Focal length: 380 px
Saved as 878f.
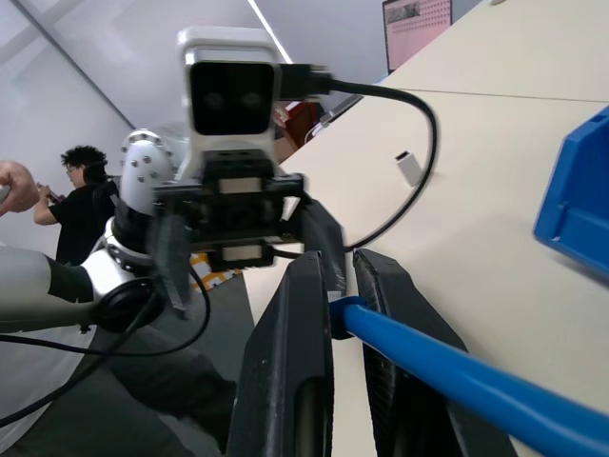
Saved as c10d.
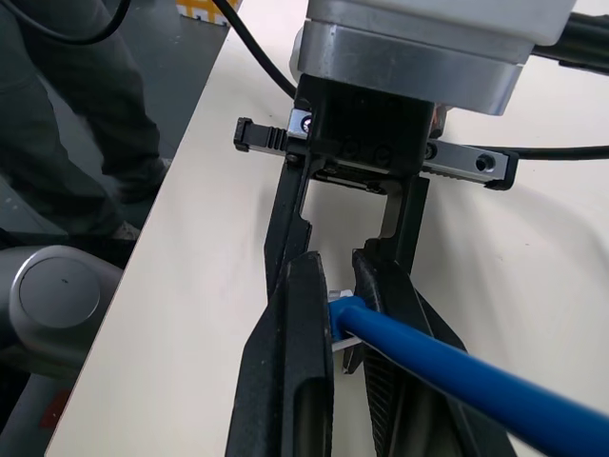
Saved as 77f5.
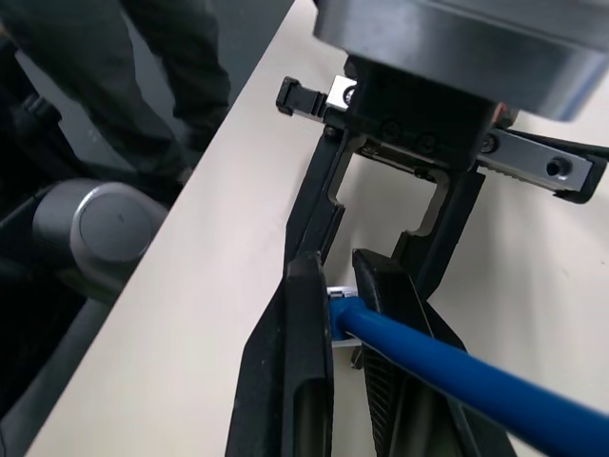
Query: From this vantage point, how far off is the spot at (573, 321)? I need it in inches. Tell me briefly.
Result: 5.6 inches or so.
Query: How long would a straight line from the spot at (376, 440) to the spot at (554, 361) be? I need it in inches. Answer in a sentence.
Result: It comes to 3.8 inches.
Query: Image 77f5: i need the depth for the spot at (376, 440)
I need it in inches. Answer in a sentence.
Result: I'd estimate 3.0 inches.
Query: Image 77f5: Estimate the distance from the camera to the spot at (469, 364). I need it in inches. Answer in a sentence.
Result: That's 2.1 inches.
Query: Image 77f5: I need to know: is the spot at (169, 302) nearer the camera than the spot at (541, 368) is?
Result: No
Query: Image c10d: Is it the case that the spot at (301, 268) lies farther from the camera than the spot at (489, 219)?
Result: No
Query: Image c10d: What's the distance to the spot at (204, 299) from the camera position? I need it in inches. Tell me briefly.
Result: Depth: 6.5 inches.
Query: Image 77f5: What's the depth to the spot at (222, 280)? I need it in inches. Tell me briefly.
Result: Close to 6.3 inches.
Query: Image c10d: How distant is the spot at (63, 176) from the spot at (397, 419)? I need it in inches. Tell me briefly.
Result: Somewhere around 31.5 inches.
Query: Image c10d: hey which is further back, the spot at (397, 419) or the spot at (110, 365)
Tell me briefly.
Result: The spot at (110, 365).
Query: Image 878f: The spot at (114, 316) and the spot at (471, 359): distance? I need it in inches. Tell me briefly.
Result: Best guess: 13.7 inches.
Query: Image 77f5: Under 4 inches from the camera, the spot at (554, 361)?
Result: No
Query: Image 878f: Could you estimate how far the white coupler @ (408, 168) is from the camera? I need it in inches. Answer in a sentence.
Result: That's 15.3 inches.
